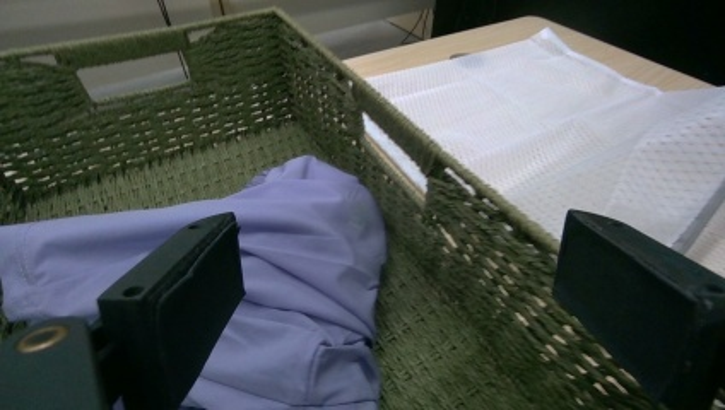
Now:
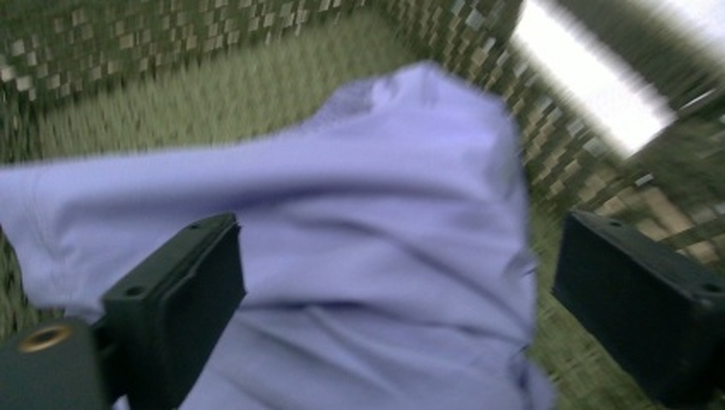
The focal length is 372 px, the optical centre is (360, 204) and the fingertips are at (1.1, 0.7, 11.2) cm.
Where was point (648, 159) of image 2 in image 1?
[430, 206]
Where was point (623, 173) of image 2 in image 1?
[425, 216]
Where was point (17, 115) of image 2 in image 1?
[11, 203]
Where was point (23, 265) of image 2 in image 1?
[5, 289]
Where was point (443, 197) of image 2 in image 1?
[303, 231]
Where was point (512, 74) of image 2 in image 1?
[366, 162]
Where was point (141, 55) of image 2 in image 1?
[115, 157]
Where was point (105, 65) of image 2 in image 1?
[86, 164]
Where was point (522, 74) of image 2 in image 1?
[371, 161]
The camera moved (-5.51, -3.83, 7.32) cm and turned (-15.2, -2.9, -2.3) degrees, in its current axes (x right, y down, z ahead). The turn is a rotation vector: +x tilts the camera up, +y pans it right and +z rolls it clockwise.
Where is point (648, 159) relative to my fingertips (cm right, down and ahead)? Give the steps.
Same point in image 1: (430, 206)
Lens distortion: small
With the camera's turn undone = (430, 206) rotated by (15.2, 2.9, 2.3) degrees = (454, 108)
Shift in x = 454 - 648 = -194 px
Pixels from centre = 454 - 360 = 94 px
Depth = (focal length · move right - pixels from centre · move ahead) / shift = (372 · (-5.51) - 94 · 7.32) / (-194) = (-2049.72 - 688.08) / (-194) = -2737.8 / (-194) = 14.1 cm
Right of the camera ≈ 11.1 cm
Down from the camera ≈ -1.7 cm
Offset = (right, down, depth) - fingertips = (11.1, -1.7, 14.1) - (1.1, 0.7, 11.2) = (10.0, -2.4, 2.9) cm
If I closed now, would that point be between the fingertips? no
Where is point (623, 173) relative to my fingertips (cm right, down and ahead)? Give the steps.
Same point in image 1: (425, 216)
Lens distortion: small
With the camera's turn undone = (425, 216) rotated by (15.2, 2.9, 2.3) degrees = (448, 118)
Shift in x = 448 - 623 = -175 px
Pixels from centre = 448 - 360 = 88 px
Depth = (focal length · move right - pixels from centre · move ahead) / shift = (372 · (-5.51) - 88 · 7.32) / (-175) = (-2049.72 - 644.16) / (-175) = -2693.88 / (-175) = 15.4 cm
Right of the camera = (x - centre x) · depth / focal length = (623 - 360) · 15.4 / 372 = 10.9 cm
Down from the camera = (y - centre y) · depth / focal length = (173 - 204) · 15.4 / 372 = -1.3 cm
Offset = (right, down, depth) - fingertips = (10.9, -1.3, 15.4) - (1.1, 0.7, 11.2) = (9.8, -2.0, 4.2) cm
If I closed now, would that point be between the fingertips? no
